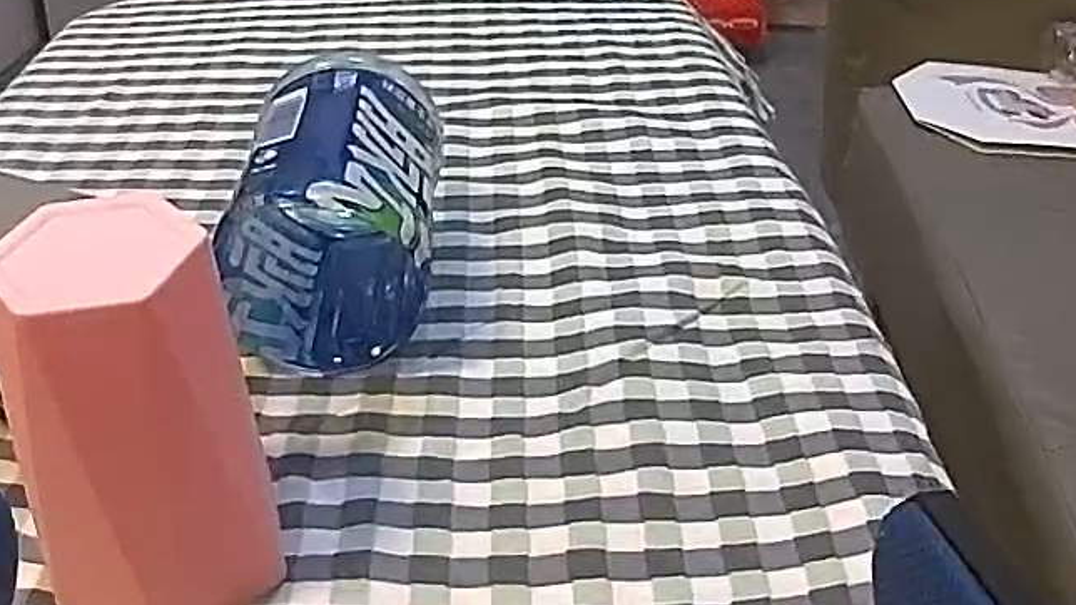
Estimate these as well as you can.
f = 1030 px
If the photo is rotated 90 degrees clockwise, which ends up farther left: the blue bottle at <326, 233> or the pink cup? The pink cup.
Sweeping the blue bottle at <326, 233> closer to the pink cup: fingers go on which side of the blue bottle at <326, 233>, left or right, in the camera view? Right.
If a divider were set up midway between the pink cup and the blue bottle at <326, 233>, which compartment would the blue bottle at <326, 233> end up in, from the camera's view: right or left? Right.
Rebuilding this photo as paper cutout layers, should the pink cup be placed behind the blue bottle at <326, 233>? No.
